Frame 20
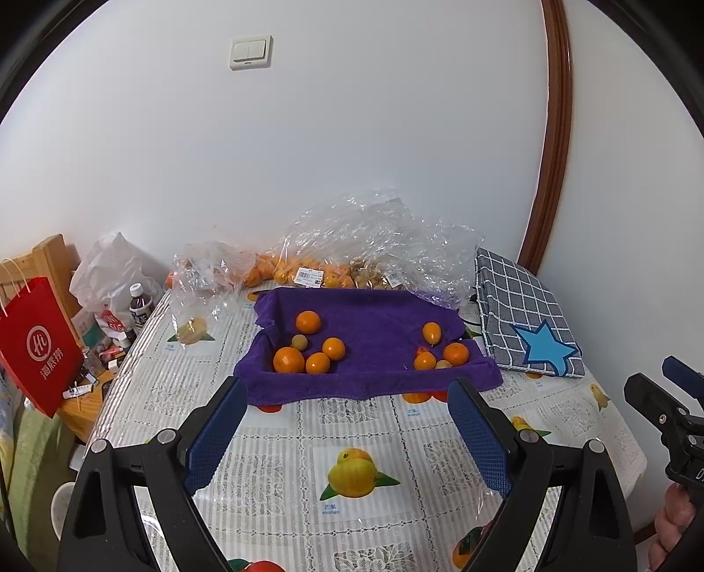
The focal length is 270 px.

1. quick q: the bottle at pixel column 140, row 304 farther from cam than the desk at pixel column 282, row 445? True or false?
true
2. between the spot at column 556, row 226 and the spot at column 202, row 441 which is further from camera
That's the spot at column 556, row 226.
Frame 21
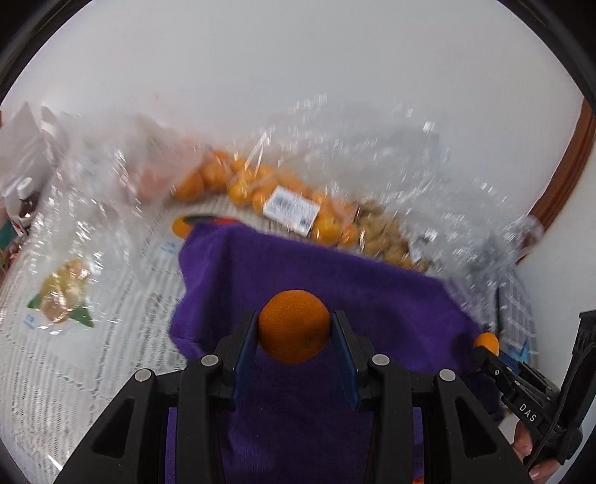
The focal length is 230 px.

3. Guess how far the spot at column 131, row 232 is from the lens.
It's about 17.4 cm away.
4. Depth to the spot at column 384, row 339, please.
Roughly 20.7 cm.
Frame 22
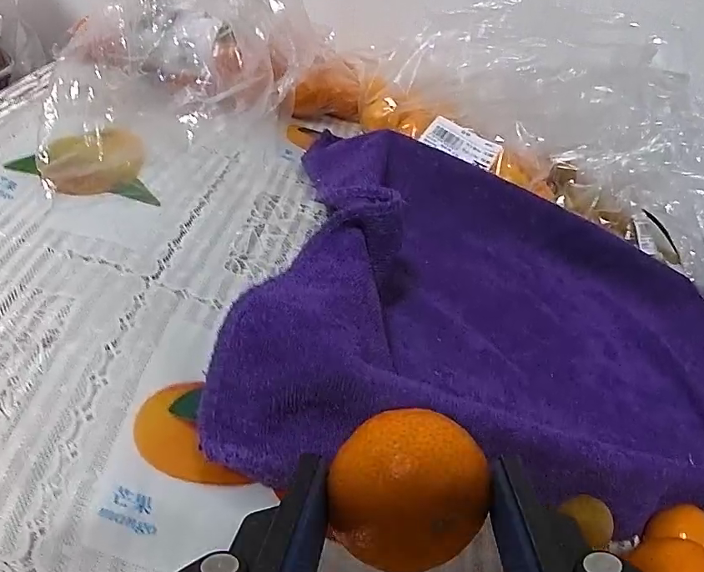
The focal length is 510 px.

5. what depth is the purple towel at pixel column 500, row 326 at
24.9 cm or so.
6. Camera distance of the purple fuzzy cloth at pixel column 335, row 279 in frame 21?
Looks like 22.2 cm.
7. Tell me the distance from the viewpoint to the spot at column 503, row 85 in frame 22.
About 39.5 cm from the camera.
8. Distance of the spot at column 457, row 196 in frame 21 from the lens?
The spot at column 457, row 196 in frame 21 sits about 24.0 cm away.
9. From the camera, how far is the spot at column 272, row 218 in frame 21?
Approximately 25.3 cm.
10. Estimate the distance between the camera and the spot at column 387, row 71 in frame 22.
I'd estimate 38.6 cm.
